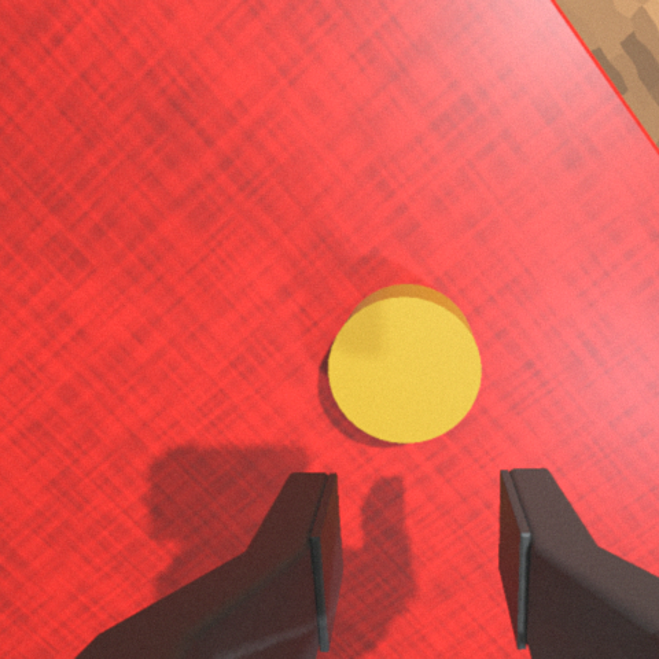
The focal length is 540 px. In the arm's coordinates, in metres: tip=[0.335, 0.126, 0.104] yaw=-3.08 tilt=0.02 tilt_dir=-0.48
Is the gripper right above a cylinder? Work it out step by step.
Cylinder: at (405, 364)
Going straight down, the gripper lands at: (421, 398)
Offset right in the image ≈ -0.004 m
Offset up in the image ≈ 0.012 m
Image right, in the arm's axes = (cos(yaw), sin(yaw)) = (cos(-3.08), sin(-3.08)) = (-0.998, -0.062)
Image up, in the arm's axes = (-sin(yaw), cos(yaw)) = (0.062, -0.998)
Move = offset right × image right + offset up × image up = -0.004 × (-0.998, -0.062) + 0.012 × (0.062, -0.998) = (0.005, -0.012) m
New position = tip + move = (0.335, 0.126) + (0.005, -0.012) = (0.340, 0.114) m
Length of the move = √(0.005² + (-0.012)²) = 0.013 m
Lined up (within 0.02 m)? 0.013 < 0.02, so yes
